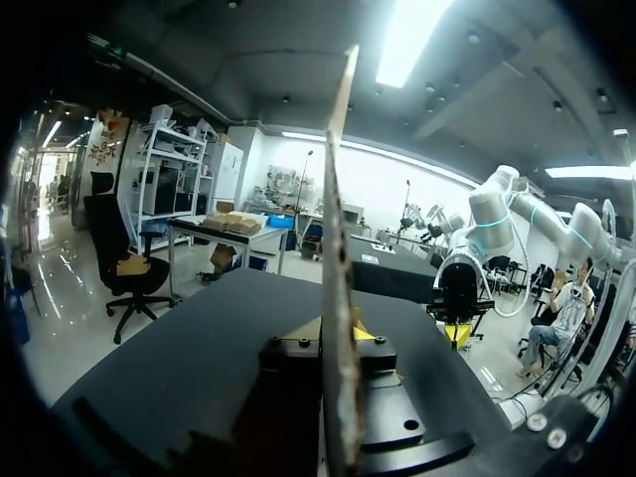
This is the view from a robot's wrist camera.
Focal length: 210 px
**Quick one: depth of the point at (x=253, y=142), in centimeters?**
398cm

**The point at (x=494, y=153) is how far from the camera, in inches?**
128in

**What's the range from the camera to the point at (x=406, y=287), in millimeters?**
1167mm

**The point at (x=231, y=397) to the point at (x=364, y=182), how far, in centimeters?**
481cm

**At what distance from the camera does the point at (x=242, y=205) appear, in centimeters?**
427cm

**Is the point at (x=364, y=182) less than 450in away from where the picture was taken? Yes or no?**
yes

